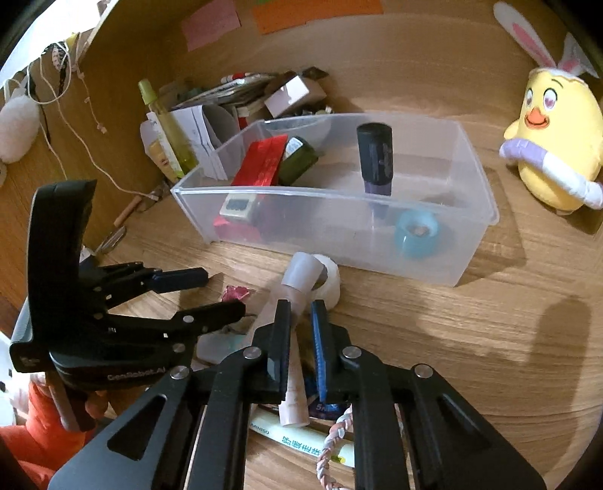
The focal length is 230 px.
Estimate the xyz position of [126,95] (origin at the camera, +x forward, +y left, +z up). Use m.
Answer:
(0.303, 0.356, 0.324)

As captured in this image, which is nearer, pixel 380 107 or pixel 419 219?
pixel 419 219

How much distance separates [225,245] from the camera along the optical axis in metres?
0.242

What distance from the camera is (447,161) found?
21.0cm

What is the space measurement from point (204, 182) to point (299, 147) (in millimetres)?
111

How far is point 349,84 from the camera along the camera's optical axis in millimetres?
293

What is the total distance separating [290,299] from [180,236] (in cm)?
21.6

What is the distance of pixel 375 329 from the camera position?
145 mm

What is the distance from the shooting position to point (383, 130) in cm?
13.7

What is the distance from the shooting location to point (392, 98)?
28.1cm

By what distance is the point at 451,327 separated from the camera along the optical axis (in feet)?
0.419

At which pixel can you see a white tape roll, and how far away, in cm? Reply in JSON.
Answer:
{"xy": [330, 281], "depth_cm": 15.3}

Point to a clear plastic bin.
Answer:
[471,211]

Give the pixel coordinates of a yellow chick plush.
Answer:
[558, 151]

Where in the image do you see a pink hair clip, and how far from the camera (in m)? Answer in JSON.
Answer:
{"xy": [236, 292], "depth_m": 0.194}

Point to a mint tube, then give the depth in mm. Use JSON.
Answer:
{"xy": [302, 441], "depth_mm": 95}

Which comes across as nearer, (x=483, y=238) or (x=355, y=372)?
(x=355, y=372)

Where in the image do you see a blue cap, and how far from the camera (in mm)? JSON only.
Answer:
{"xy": [417, 232], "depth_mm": 124}

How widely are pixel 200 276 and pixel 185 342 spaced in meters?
0.091

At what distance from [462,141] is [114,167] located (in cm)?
55.6

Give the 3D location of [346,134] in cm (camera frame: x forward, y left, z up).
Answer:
(24.4, -5.8, 13.5)

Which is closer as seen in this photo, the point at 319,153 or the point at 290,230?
the point at 290,230

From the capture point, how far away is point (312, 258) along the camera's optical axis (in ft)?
0.480
